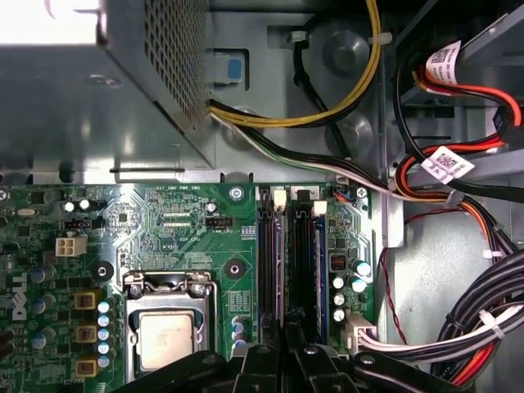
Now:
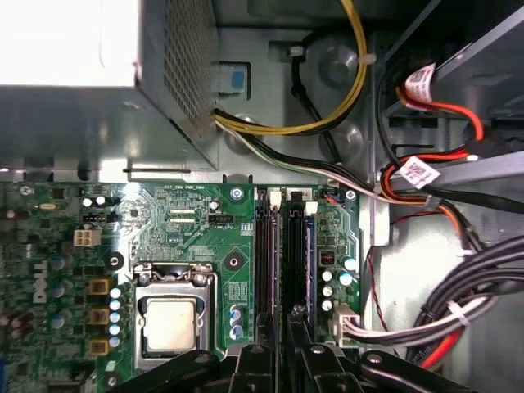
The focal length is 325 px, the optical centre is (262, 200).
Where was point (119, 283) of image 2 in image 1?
[108, 296]
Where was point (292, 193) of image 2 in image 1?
[298, 192]
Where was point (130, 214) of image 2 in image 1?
[118, 219]
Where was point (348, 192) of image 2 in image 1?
[359, 190]
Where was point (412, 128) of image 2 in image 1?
[425, 118]
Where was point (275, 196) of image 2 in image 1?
[279, 195]
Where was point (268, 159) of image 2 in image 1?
[270, 154]
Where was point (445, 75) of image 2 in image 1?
[474, 53]
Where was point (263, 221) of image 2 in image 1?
[266, 223]
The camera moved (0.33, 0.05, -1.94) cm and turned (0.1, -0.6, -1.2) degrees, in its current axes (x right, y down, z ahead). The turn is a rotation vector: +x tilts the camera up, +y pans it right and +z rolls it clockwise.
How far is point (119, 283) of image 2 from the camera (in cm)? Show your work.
Same point in image 1: (108, 296)
Lens distortion: small
Without the rotation = (108, 296) rotated by (-0.1, 0.6, 1.2) degrees = (110, 293)
Disparity in y = 293 - 283 = 10 px
Pixels from centre = 293 - 200 = 93 px
Depth = (focal length * move down - pixels from centre * move ahead) / disparity = (325 * 0.05 - 93 * (-1.94)) / 10 = (16.25 - (-180.42)) / 10 = 196.67 / 10 = 19.7 cm
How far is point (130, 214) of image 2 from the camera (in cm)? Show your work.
Same point in image 1: (118, 219)
Lens distortion: small
Without the rotation = (118, 219) rotated by (-0.1, 0.6, 1.2) degrees = (122, 217)
Disparity in x = 122 - 130 = -8 px, too small to triangulate
Depth by eye ≈ 20.5 cm
